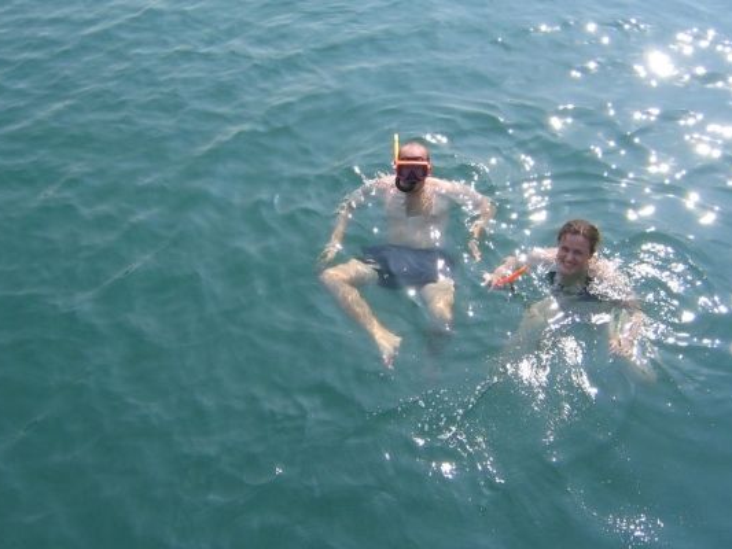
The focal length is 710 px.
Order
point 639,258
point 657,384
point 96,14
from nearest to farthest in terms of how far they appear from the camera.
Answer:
1. point 657,384
2. point 639,258
3. point 96,14

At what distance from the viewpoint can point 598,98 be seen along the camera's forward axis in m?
10.2

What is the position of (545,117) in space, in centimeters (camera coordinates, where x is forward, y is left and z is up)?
(979, -248, 217)

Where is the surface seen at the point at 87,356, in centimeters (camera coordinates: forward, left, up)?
(653, 252, -74)

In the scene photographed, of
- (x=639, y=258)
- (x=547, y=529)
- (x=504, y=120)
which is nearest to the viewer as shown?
(x=547, y=529)

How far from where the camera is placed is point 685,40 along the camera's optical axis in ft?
38.0

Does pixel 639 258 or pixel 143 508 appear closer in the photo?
pixel 143 508

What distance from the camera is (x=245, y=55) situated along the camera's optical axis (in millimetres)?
11316

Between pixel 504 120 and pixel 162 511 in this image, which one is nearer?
pixel 162 511

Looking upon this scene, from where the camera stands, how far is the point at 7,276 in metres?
7.34

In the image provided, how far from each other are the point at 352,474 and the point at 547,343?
7.23ft

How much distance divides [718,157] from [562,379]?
481 cm

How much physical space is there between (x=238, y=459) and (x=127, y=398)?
1.21 m

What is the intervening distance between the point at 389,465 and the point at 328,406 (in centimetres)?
80

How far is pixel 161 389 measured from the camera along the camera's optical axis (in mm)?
6248

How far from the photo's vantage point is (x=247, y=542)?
16.7ft

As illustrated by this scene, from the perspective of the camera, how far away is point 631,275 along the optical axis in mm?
7189

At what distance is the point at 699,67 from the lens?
10883 mm

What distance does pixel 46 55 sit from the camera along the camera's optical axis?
11.2 m

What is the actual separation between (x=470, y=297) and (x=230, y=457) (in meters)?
2.81

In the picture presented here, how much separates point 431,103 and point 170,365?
224 inches

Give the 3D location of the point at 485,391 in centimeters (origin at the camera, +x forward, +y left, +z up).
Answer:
(605, -102, -100)

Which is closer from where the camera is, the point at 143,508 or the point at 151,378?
the point at 143,508
